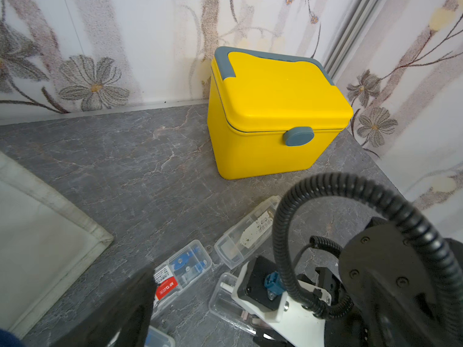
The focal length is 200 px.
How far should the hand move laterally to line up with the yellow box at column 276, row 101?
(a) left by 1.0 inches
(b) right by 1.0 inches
b

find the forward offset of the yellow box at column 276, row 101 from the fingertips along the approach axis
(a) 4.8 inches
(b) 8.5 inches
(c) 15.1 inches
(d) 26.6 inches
b

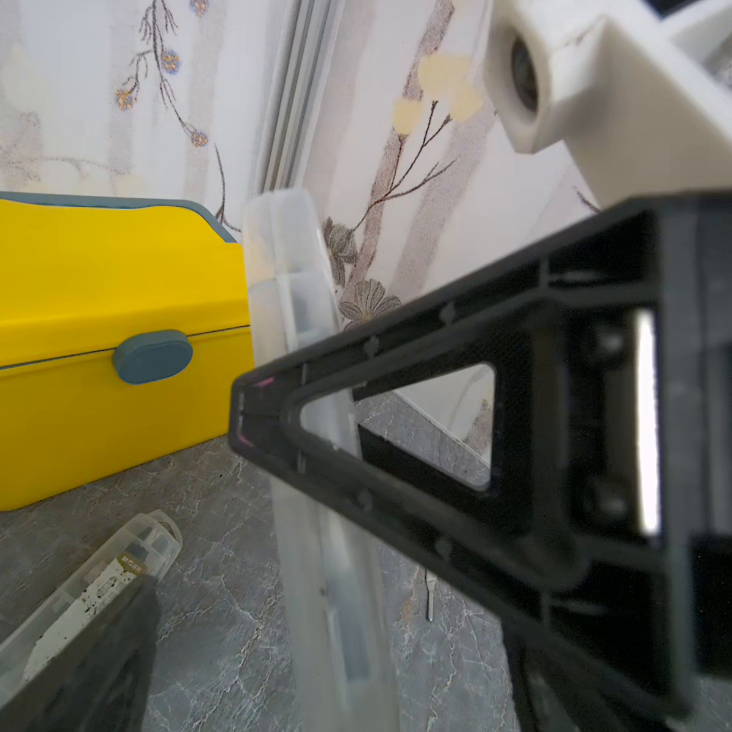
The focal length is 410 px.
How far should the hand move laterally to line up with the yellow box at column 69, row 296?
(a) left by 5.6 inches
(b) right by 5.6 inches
a

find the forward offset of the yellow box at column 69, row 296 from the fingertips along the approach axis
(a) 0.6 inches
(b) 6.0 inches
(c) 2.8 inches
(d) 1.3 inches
b

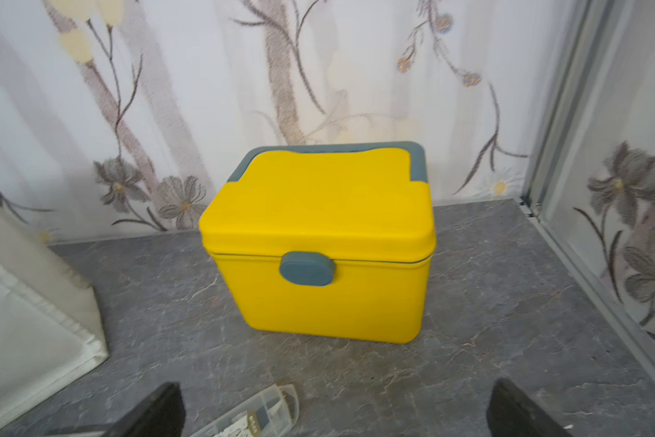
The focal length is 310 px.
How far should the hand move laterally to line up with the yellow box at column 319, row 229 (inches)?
Left by 0.4 inches

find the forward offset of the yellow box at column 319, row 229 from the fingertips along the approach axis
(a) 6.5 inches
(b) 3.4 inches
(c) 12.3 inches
a

